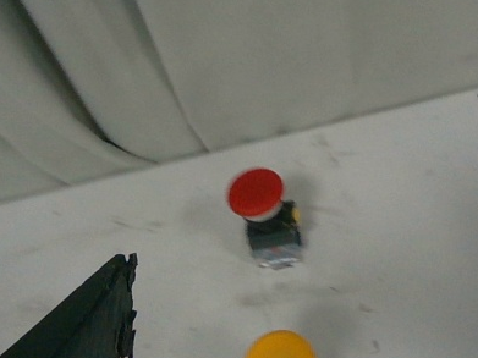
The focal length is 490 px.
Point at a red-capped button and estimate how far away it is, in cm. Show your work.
Location: (256, 189)
Endpoints: (229, 193), (281, 193)
Size in pixels = 281 - 229 = 52 px
Physical size ≈ 3.5 cm
Distance = focal length · physical size / size in pixels = 490 · 3.5 / 52 = 33.0 cm
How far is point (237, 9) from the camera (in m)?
0.310
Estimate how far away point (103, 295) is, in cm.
8.5
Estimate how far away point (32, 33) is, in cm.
31.1
